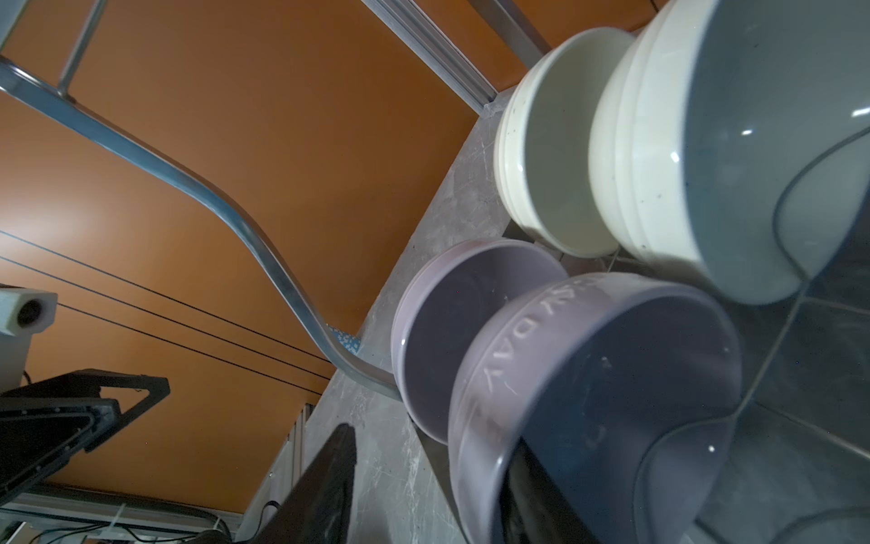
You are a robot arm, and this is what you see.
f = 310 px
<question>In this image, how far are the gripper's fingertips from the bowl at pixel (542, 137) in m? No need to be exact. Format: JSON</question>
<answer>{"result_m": 0.14}</answer>
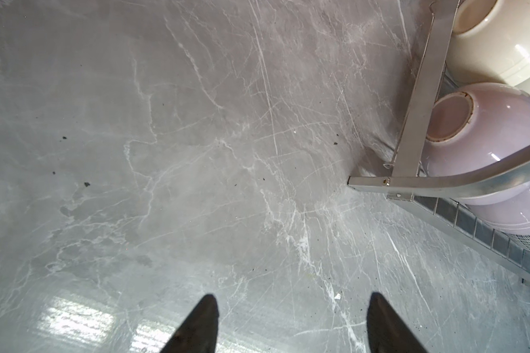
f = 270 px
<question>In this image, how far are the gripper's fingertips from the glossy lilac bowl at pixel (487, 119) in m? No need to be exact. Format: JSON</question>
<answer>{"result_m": 0.22}</answer>
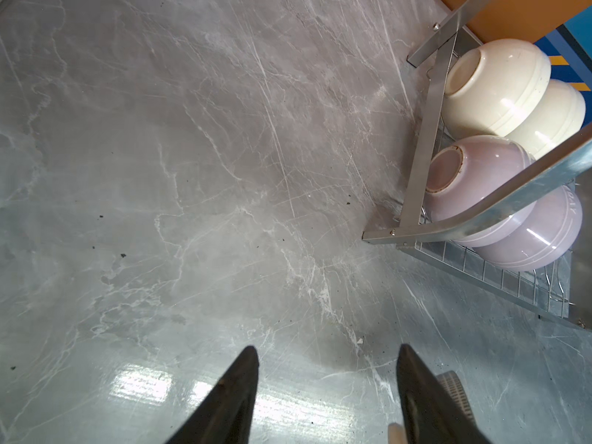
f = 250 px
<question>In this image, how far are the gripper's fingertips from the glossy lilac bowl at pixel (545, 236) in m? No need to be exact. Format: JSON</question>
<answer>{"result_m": 0.26}</answer>
